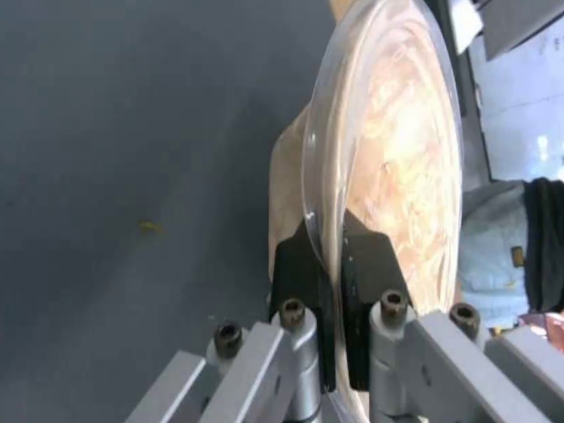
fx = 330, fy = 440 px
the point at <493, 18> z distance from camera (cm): 135.3
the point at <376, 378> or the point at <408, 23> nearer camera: point at <376, 378>
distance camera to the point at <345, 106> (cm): 12.1
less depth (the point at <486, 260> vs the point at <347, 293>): point at <347, 293>
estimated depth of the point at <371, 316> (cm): 10.0
